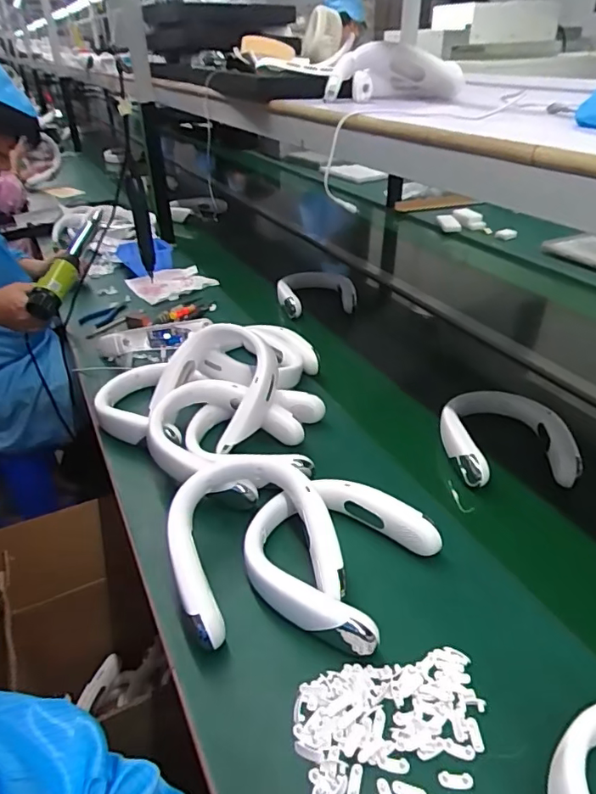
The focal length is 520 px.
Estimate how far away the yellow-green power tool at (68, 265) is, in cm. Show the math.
Edges: (98, 210), (35, 318)
Physical size across the view ≈ 23.0 cm
Apparent size = √((98 − 35)² + (318 − 210)²) = 125 px
Distance = focal length × physical size / apparent size = 520 × 23.0 / 125 = 95.7 cm
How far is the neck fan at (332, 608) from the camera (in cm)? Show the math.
Edges: (243, 545), (379, 633)
Physical size across the view ≈ 19.4 cm
Apparent size = √((379 − 243)² + (633 − 545)²) = 162 px
Distance = focal length × physical size / apparent size = 520 × 19.4 / 162 = 62.3 cm
